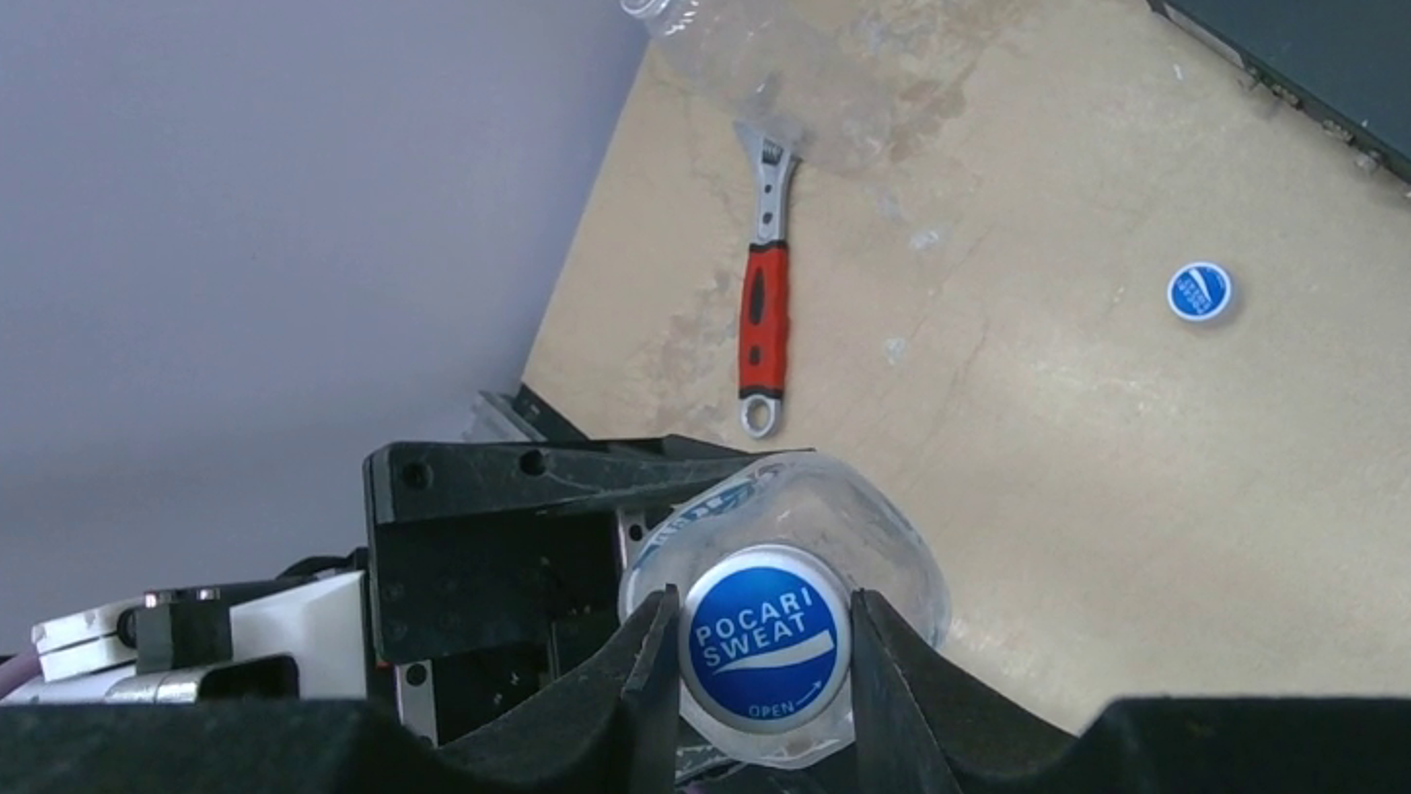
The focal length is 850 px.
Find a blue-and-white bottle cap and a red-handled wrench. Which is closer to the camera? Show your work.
Blue-and-white bottle cap: pixel (763, 610), depth ≈ 12.8 cm
Red-handled wrench: pixel (763, 314), depth ≈ 57.4 cm
Comparison: 12.8 < 57.4
Closer to the camera: blue-and-white bottle cap
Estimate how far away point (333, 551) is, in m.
0.744
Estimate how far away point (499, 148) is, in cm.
68.0
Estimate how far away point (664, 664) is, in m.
0.103
